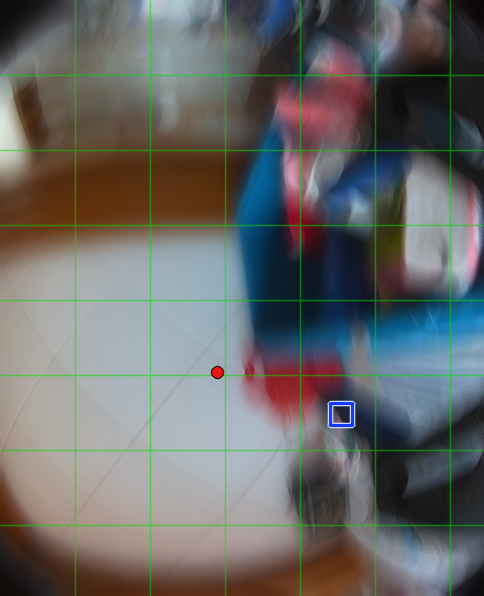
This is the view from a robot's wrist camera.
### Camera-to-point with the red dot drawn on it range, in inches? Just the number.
29.0

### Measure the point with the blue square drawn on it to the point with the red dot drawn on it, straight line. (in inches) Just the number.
27.6

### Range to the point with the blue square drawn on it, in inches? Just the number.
3.2

